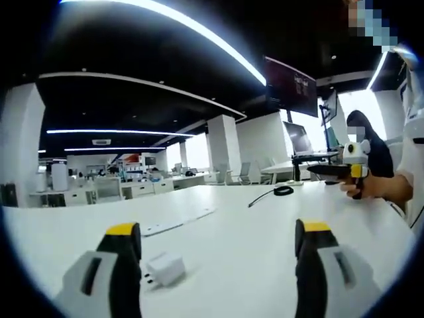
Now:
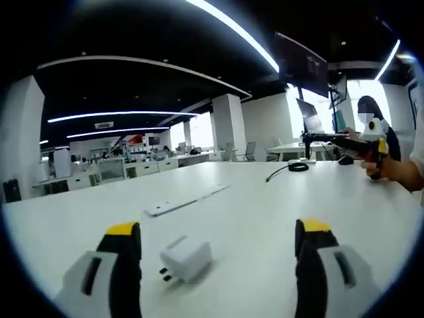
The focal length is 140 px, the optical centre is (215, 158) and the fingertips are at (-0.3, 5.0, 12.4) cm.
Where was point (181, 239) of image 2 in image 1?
[162, 254]
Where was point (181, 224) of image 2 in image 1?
[167, 244]
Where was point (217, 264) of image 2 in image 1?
[190, 274]
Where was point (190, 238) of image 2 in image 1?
[169, 254]
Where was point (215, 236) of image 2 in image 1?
[193, 254]
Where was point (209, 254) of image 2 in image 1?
[183, 266]
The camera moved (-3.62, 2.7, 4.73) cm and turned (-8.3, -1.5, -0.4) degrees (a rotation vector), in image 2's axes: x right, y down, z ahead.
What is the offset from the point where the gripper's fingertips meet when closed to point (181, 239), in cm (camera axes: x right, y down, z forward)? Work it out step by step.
Same point in image 1: (162, 254)
Lens distortion: too large to triangulate
Depth ≈ 13.4 cm
Right of the camera ≈ -3.7 cm
Down from the camera ≈ 9.0 cm
From the fingertips = (right, down, depth) - fingertips = (-3.7, 9.0, 13.4) - (-0.3, 5.0, 12.4) = (-3.4, 4.0, 1.0) cm
Would closing now pinch that exact spot? no
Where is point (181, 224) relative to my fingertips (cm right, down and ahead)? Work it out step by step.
Same point in image 1: (167, 244)
Lens distortion: too large to triangulate
Depth ≈ 23.4 cm
Right of the camera ≈ -6.2 cm
Down from the camera ≈ 12.3 cm
From the fingertips = (right, down, depth) - fingertips = (-6.2, 12.3, 23.4) - (-0.3, 5.0, 12.4) = (-5.9, 7.3, 11.0) cm
Would closing now pinch that exact spot? no
